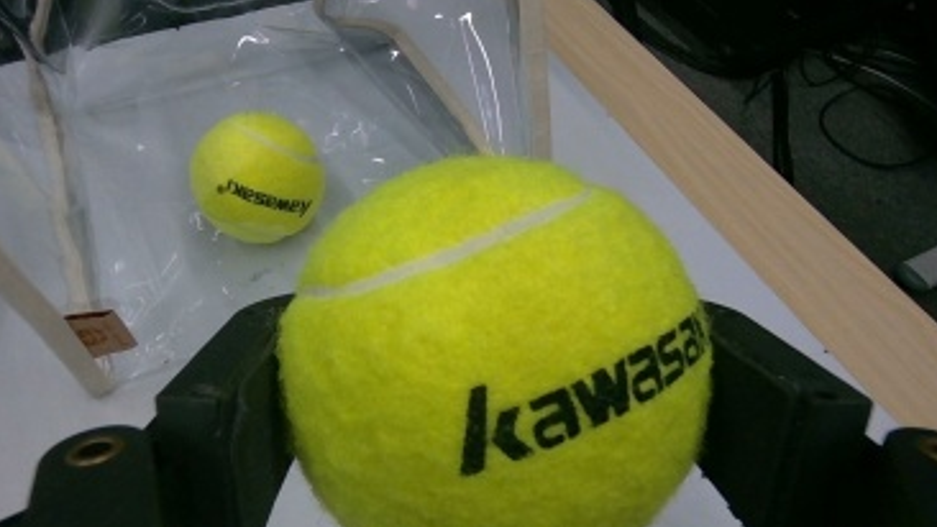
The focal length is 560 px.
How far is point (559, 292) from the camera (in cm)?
6.9
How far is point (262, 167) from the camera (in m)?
0.263
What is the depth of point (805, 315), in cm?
32.5
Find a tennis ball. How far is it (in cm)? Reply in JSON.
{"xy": [495, 356], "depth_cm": 6.7}
